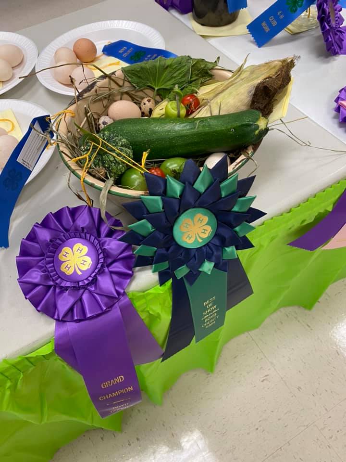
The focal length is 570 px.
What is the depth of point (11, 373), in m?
0.802
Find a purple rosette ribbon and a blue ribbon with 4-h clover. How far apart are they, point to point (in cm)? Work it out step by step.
Purple rosette ribbon: at (89, 302), depth ≈ 79.0 cm
Blue ribbon with 4-h clover: at (195, 245), depth ≈ 80.4 cm
Difference across the image ≈ 16.7 cm
Depth difference = 80.4 - 79.0 = 1.4 cm
Distance = √(difference across the image² + depth difference²) = √(16.7² + 1.4²) = 16.8 cm
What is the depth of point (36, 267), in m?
0.802
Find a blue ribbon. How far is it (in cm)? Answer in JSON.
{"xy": [134, 52], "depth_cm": 114.0}
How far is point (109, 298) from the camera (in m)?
0.801
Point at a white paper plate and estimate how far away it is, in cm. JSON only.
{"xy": [99, 40], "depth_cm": 120.7}
